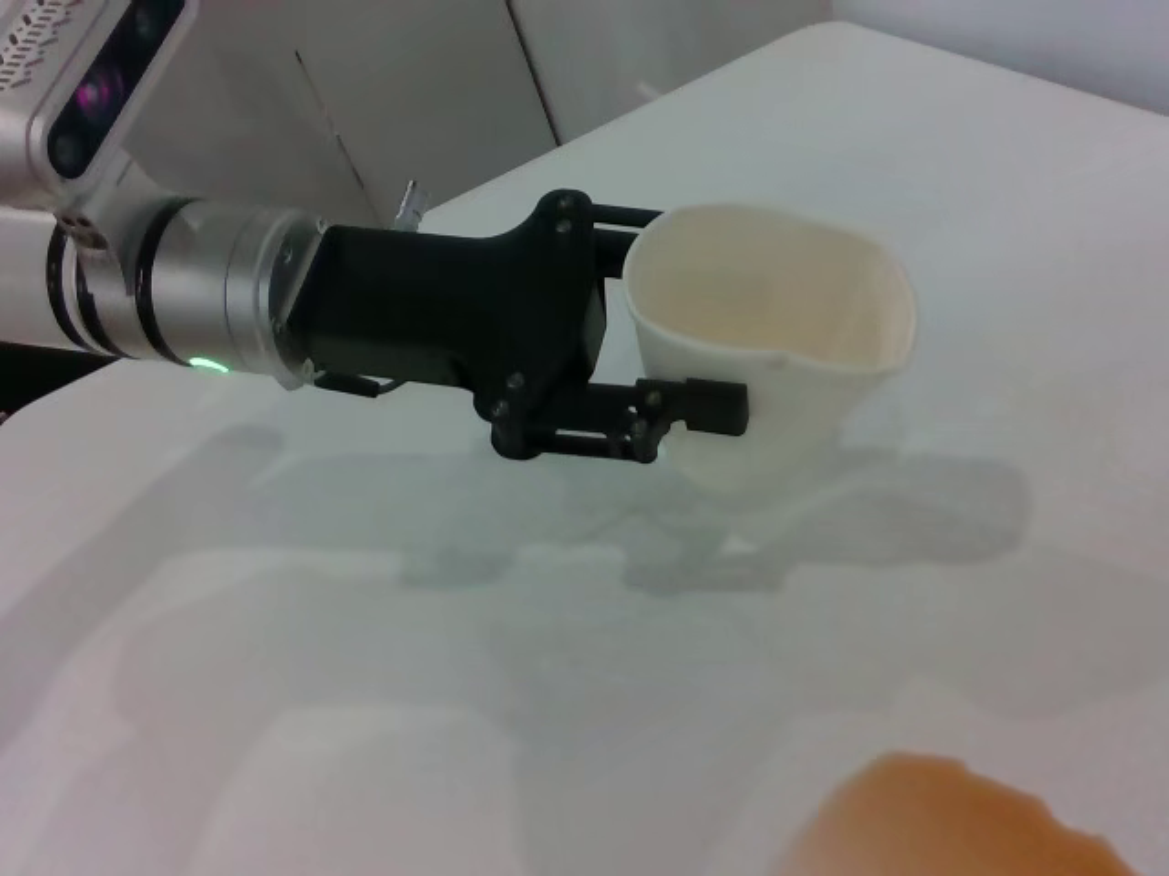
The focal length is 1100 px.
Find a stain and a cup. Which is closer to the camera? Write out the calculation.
Stain: at (916, 816), depth ≈ 30.2 cm
Cup: at (777, 302), depth ≈ 34.6 cm
Compare the depths: 30.2 < 34.6
Closer: stain
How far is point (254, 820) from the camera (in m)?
0.369
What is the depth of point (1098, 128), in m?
0.549
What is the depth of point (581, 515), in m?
0.438
